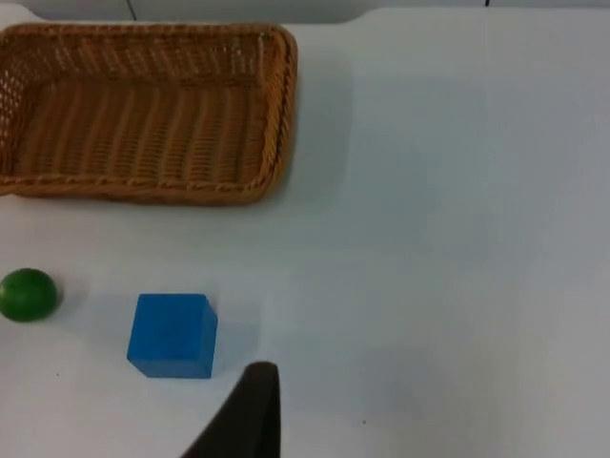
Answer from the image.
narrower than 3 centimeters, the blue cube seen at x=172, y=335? no
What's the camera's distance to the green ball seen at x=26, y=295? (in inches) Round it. roughly 17 inches
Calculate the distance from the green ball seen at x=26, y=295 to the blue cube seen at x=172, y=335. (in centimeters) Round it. roughly 13 centimeters
